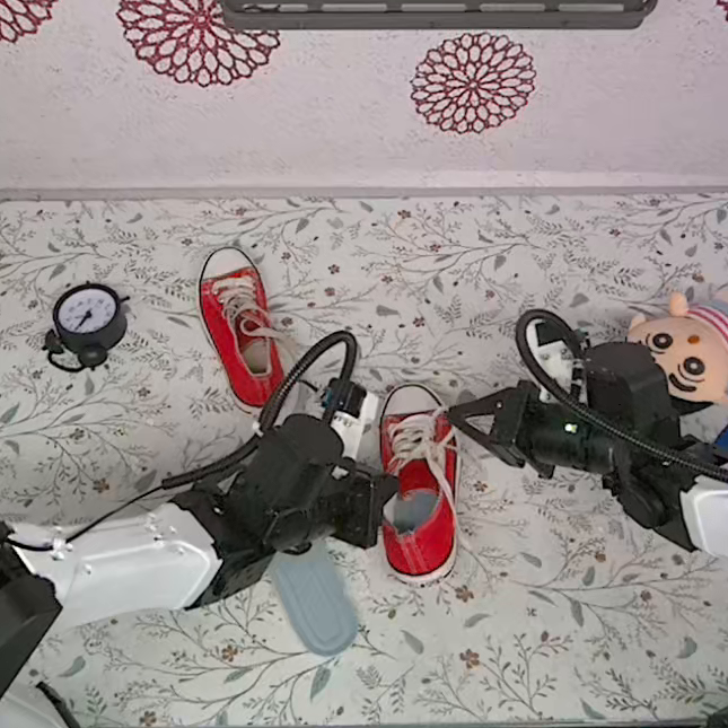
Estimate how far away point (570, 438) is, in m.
0.752
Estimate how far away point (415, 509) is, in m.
0.821
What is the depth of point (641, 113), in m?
1.179
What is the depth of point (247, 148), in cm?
122.8
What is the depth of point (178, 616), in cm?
85.8
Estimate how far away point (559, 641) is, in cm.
84.5
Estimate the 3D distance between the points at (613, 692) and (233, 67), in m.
0.847
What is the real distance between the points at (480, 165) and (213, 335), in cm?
49.1
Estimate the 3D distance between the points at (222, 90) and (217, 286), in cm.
27.4
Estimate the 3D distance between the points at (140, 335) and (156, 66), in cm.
35.8
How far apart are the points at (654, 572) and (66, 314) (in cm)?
75.1
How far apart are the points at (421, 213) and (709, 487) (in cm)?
66.2
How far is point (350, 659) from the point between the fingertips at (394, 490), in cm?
16.9
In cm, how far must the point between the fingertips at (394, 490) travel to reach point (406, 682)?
18.1
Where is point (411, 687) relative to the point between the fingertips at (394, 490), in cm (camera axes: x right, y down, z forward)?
1.3, 17.9, -4.9
